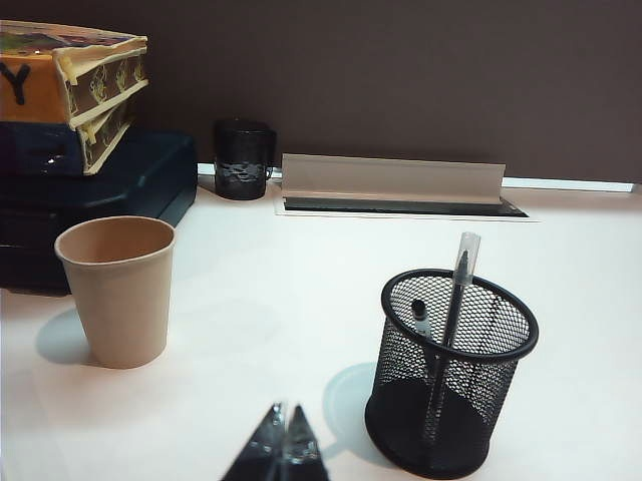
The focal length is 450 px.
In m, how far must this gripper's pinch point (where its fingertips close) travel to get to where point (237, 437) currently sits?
0.22

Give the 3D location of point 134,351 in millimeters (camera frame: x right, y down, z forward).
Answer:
(-139, 78, 327)

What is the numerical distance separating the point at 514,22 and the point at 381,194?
319 millimetres

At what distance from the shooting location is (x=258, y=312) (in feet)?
1.35

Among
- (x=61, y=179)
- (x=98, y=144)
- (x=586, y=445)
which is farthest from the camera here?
(x=98, y=144)

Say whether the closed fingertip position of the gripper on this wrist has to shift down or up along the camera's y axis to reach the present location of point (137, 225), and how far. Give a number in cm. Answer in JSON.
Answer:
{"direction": "up", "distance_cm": 5.0}

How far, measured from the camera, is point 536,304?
18.57 inches

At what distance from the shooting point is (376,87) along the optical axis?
69.4cm

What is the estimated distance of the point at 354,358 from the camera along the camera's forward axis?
1.207 ft

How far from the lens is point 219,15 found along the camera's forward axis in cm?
61.4

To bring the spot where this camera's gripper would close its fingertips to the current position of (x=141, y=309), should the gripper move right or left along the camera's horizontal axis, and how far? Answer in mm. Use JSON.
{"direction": "left", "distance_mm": 119}

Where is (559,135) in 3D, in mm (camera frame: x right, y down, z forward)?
(392, -182, 783)

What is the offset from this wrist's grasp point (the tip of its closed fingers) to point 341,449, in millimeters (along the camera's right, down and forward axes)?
(17, 93, 194)

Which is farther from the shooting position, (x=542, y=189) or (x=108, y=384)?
(x=542, y=189)

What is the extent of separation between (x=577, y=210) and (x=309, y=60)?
495 mm

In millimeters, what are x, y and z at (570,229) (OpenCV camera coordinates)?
(354, -17, 674)

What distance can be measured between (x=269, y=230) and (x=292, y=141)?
0.666ft

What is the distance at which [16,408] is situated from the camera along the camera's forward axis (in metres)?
0.29

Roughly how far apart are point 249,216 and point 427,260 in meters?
0.24

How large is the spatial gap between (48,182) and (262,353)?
0.24 metres

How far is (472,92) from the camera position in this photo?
28.45 inches

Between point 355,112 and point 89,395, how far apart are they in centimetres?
54.1

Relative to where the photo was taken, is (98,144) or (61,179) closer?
(61,179)

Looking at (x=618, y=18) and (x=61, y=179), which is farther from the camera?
(x=618, y=18)

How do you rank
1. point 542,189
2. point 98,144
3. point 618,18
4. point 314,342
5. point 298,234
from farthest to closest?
point 542,189 > point 618,18 > point 298,234 > point 98,144 > point 314,342

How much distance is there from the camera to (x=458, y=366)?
238 mm

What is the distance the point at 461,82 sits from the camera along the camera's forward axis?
2.335 ft
